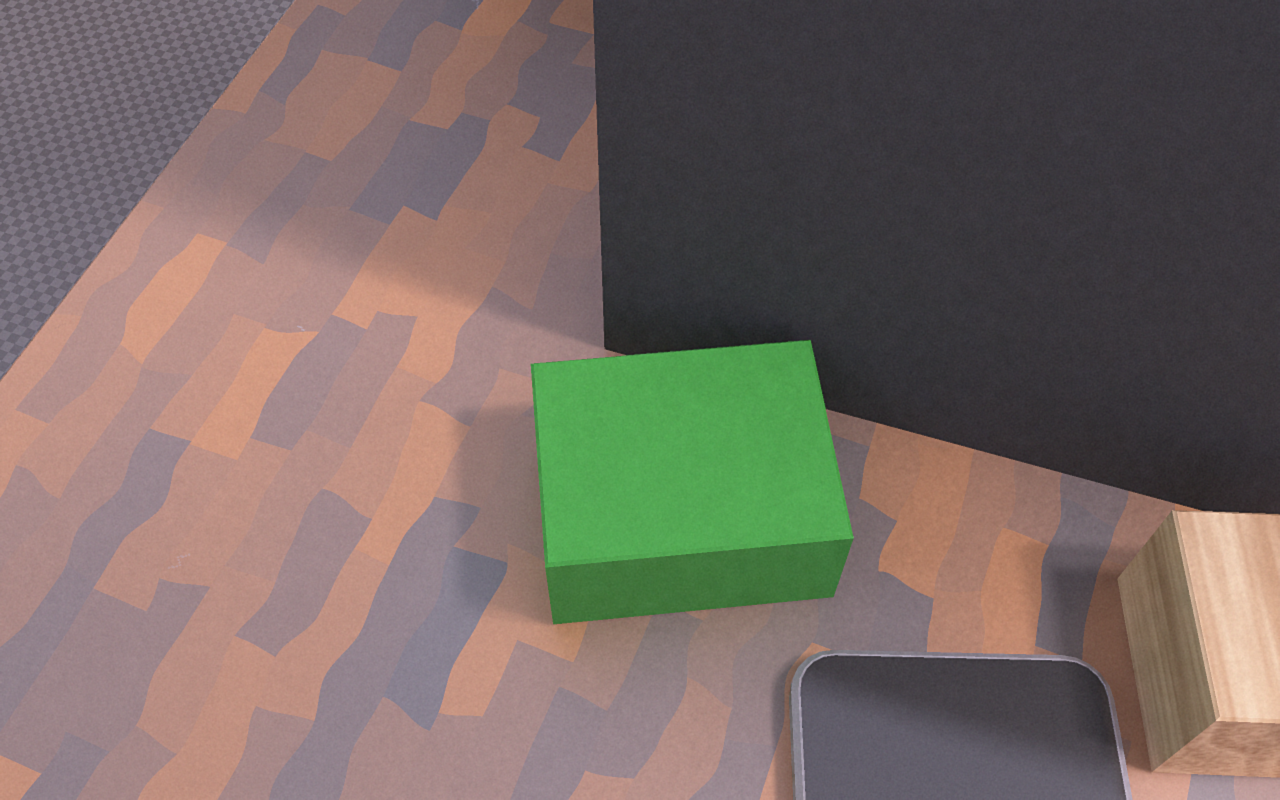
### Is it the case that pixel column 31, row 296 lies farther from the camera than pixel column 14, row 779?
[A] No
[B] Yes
B

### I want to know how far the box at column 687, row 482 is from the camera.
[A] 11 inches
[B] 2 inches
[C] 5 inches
A

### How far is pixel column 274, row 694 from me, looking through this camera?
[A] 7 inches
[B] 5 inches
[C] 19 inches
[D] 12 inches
D

